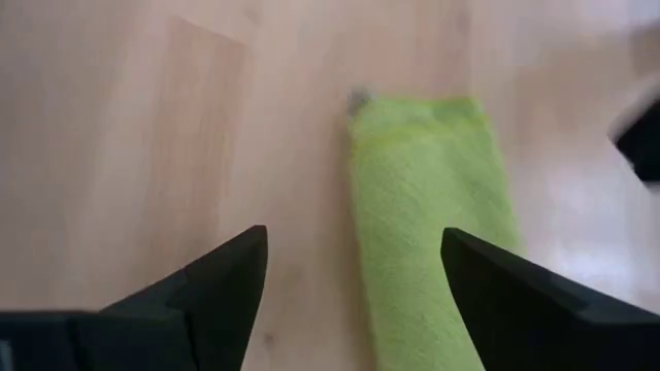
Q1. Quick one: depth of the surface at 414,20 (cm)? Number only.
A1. 21.1

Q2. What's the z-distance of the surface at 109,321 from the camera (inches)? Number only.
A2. 1.5

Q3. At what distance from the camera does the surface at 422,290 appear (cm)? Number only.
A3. 14.5

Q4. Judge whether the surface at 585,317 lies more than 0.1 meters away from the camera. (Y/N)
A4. N.

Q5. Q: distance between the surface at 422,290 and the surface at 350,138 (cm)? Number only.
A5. 8.1

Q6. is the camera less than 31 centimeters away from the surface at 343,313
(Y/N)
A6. Y.

